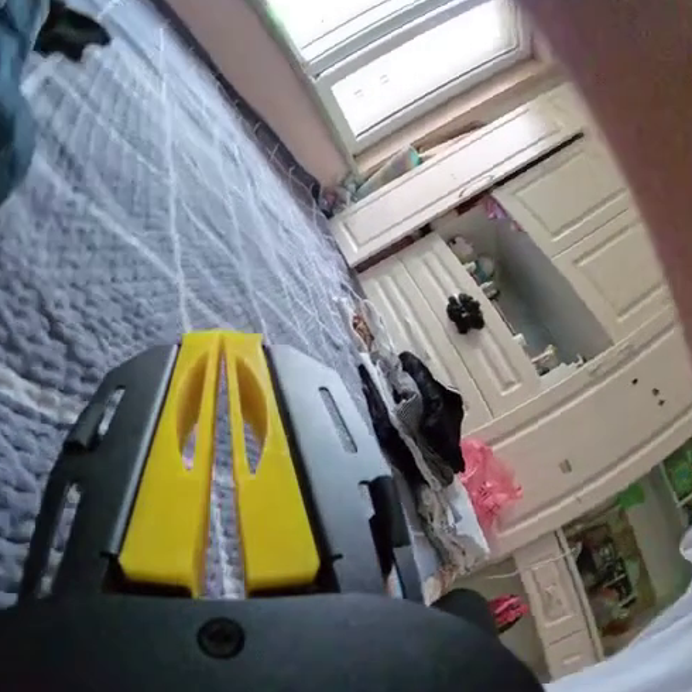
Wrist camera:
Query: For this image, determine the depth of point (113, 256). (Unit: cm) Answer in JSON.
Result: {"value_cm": 24.0}
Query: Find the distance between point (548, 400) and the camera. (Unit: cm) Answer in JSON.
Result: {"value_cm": 146.7}
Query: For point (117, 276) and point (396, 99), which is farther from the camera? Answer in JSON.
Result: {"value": "point (396, 99)"}
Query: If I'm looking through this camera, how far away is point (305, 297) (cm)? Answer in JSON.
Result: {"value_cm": 90.6}
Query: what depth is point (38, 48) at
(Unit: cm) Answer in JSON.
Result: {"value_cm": 23.2}
